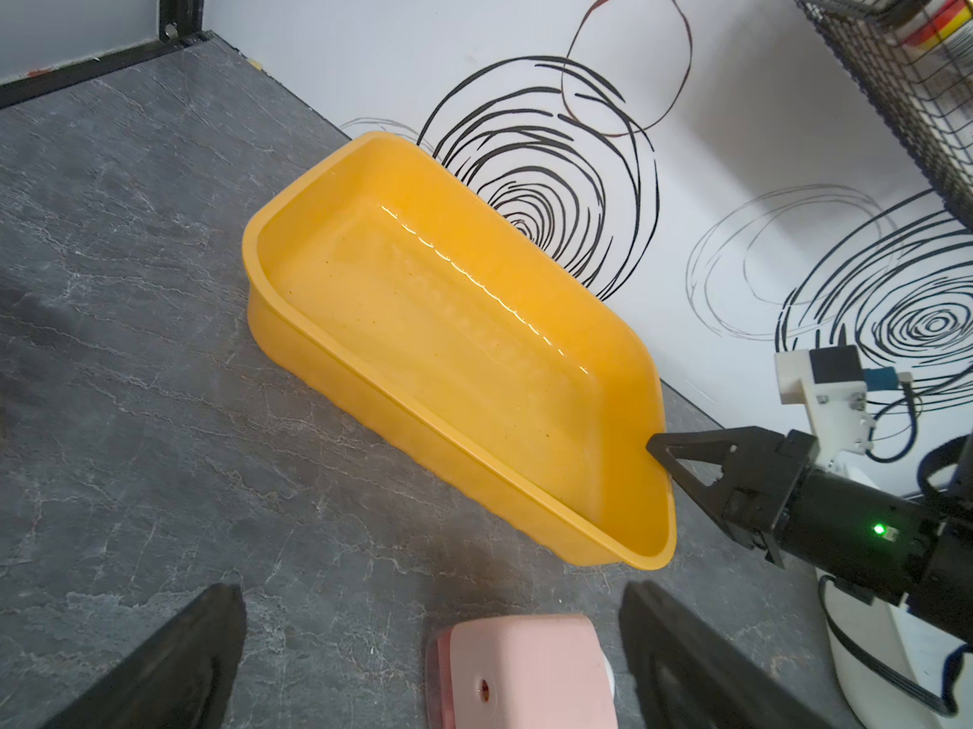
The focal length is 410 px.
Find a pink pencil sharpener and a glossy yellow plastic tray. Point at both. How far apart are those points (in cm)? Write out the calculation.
Pink pencil sharpener: at (516, 672), depth ≈ 18.0 cm
Glossy yellow plastic tray: at (415, 310), depth ≈ 37.0 cm
Difference across the image ≈ 18.2 cm
Depth difference = 37.0 − 18.0 = 19.0 cm
Total distance = √(difference across the image² + depth difference²) = √(18.2² + 19.0²) = 26.3 cm
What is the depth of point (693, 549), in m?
0.420
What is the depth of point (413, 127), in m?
0.482
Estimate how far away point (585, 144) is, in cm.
45.6
